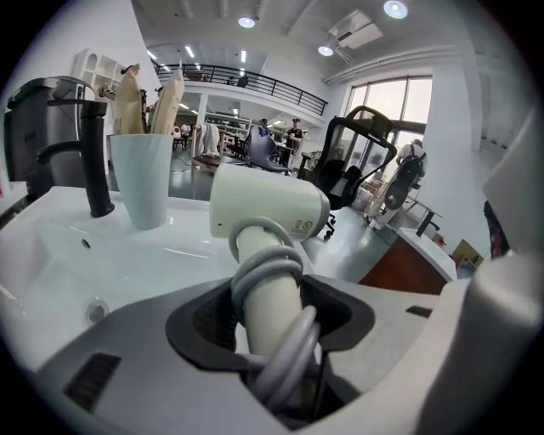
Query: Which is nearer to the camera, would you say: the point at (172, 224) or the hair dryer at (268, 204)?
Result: The hair dryer at (268, 204)
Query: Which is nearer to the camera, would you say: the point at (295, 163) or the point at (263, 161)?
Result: The point at (263, 161)
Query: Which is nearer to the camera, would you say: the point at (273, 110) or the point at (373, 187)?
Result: The point at (373, 187)
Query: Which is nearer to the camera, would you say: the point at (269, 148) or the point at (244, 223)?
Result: The point at (244, 223)
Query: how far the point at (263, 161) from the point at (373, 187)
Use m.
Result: 2.70 metres
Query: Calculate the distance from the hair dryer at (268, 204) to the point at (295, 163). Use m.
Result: 2.08 metres
